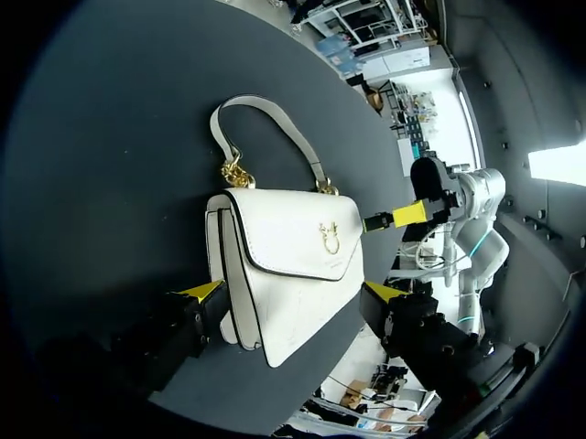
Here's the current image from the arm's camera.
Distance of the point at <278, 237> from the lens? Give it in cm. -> 13.6 centimetres
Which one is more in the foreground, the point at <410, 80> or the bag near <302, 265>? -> the bag near <302, 265>
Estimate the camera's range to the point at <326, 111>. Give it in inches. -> 13.3 inches
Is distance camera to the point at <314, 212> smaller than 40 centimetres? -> yes
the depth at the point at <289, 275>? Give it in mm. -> 139 millimetres
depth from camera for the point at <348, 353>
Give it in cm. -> 219.7 centimetres
